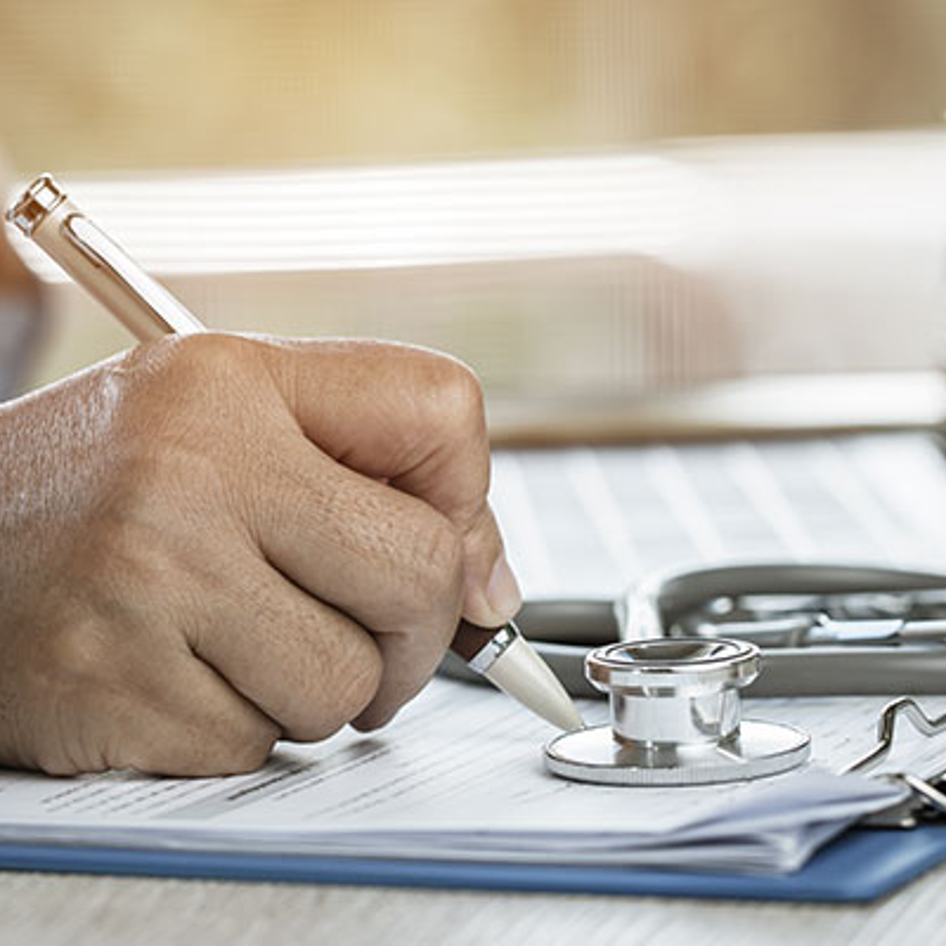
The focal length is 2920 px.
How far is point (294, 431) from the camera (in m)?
0.532
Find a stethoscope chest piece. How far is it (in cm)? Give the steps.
Location: (675, 720)
Endpoints: (547, 746), (802, 731)
Apparent size = √((802 - 547)² + (746 - 731)²) = 255 px
Real size ≈ 4.5 cm
Depth = focal length × real size / apparent size = 2920 × 4.5 / 255 = 51.5 cm
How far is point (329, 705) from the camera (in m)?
0.531
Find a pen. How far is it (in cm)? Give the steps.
Location: (176, 318)
Endpoints: (24, 190), (582, 724)
Apparent size = √((582 - 24)² + (724 - 190)²) = 772 px
Real size ≈ 14.9 cm
Depth = focal length × real size / apparent size = 2920 × 14.9 / 772 = 56.4 cm
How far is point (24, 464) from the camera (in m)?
0.542
